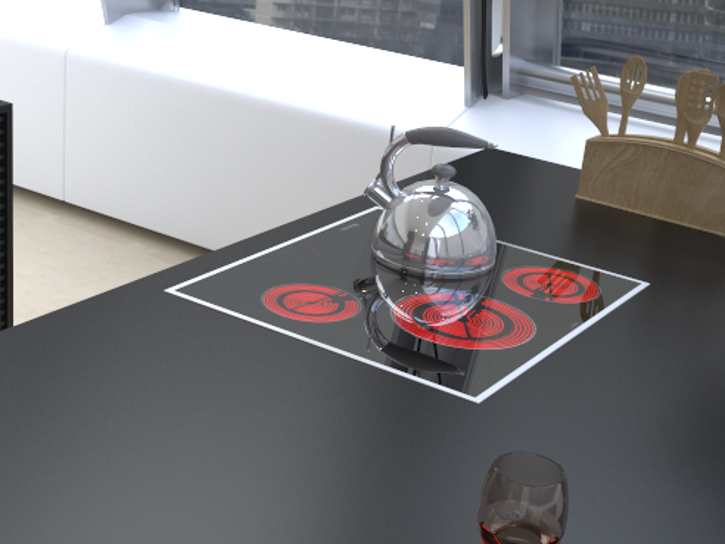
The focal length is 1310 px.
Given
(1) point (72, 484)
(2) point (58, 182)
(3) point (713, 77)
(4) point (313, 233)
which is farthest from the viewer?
(2) point (58, 182)

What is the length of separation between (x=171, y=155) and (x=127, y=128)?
22 cm

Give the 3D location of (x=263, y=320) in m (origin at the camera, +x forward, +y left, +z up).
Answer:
(1.98, 0.15, -0.07)

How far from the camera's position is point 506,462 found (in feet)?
4.74

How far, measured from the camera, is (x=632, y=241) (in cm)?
252

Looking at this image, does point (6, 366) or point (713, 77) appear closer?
point (6, 366)

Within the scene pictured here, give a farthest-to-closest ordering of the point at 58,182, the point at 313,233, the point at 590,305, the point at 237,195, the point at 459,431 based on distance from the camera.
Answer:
the point at 58,182 > the point at 237,195 > the point at 313,233 > the point at 590,305 > the point at 459,431

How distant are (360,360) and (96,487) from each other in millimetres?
514

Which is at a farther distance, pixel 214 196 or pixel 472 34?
pixel 214 196

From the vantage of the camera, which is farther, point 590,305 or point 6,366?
point 590,305

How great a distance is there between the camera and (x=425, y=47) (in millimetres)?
4497

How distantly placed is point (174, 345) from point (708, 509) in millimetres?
760

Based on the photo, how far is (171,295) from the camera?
2040mm

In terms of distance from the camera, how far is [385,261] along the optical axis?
2273 mm

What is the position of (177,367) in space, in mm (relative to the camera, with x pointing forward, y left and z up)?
(1796, 256, -133)

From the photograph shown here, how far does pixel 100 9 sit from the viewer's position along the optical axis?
498cm

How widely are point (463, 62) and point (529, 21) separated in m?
0.38

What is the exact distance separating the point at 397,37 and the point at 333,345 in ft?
9.13

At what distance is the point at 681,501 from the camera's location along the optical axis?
1591 mm

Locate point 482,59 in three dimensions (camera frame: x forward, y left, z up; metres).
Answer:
(4.07, -0.37, 0.65)

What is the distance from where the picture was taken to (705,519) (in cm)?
156

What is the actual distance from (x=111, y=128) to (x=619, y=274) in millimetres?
2773

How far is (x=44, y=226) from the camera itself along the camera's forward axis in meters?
4.80
